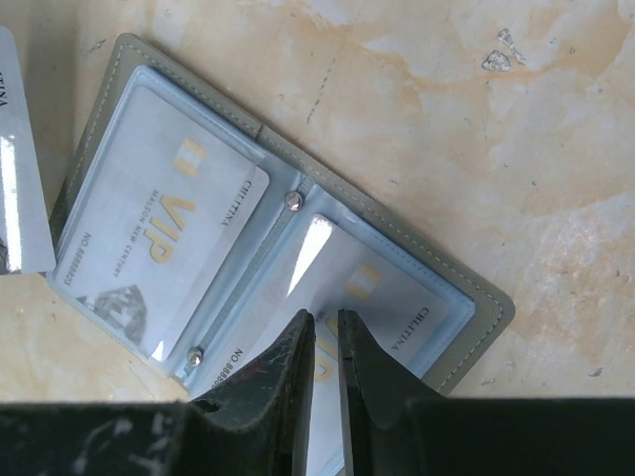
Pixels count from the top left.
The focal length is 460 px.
<question>Suppose the silvery credit card at (173,195) gets nudged to the left in the picture; would it end up more centred? Return JSON.</question>
<answer>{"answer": "no"}</answer>
<question>If a perception system reported the silvery credit card at (173,195)'s side relative to the gripper in the camera view without error, which side would it report, left or right? Return JSON.</question>
<answer>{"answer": "left"}</answer>
